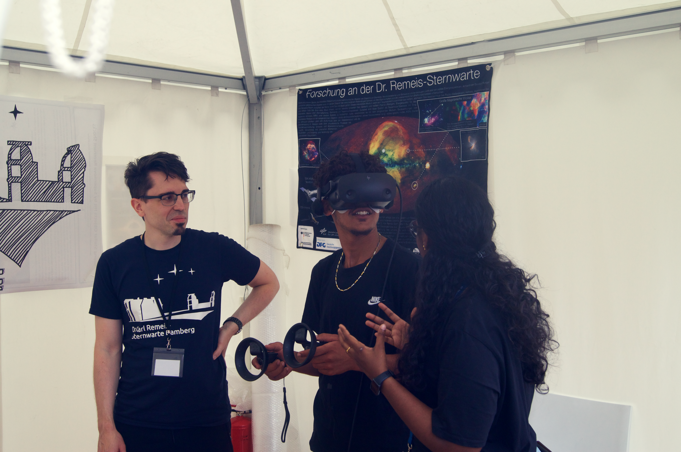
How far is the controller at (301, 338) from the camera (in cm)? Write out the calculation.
Opposite edges: (301, 322), (301, 366)
True span ≈ 11.1 cm
Span in pixels = 366 - 322 = 44 px
Focal length ≈ 790 px
Distance = focal length × true span / span in pixels = 790 × 11.1 / 44 = 199.3 cm
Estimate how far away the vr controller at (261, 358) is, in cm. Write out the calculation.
Opposite edges: (264, 345), (240, 376)
True span ≈ 9.8 cm
Span in pixels = √((264 - 240)² + (376 - 345)²) = 39 px
Distance = focal length × true span / span in pixels = 790 × 9.8 / 39 = 198.5 cm
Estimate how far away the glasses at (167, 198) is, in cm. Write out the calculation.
Opposite edges: (139, 198), (194, 190)
True span ≈ 18.2 cm
Span in pixels = √((194 - 139)² + (198 - 190)²) = 56 px
Distance = focal length × true span / span in pixels = 790 × 18.2 / 56 = 256.8 cm
